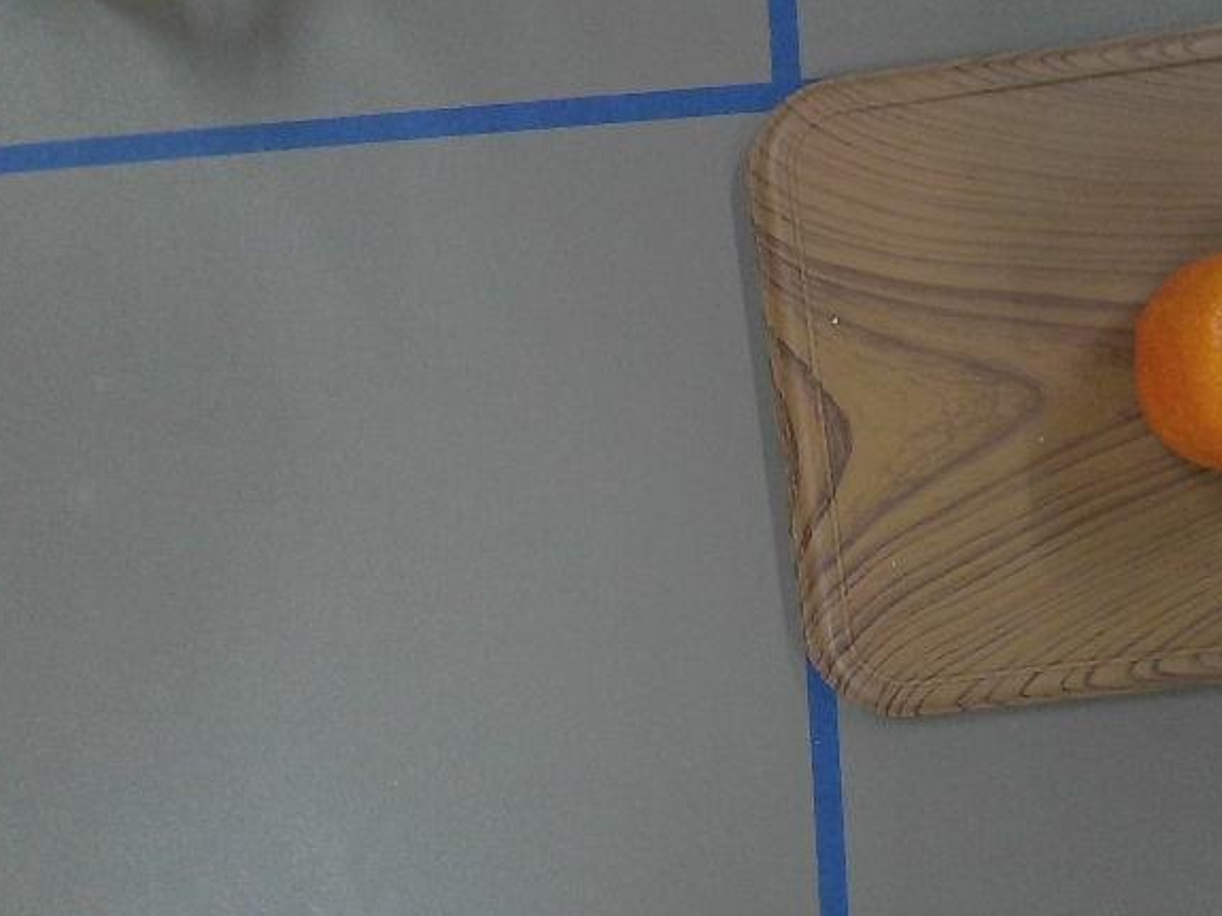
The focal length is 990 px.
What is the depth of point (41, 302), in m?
0.362
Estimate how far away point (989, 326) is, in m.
0.330
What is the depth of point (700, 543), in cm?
34.9
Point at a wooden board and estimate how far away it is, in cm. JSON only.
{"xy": [972, 224], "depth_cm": 32.9}
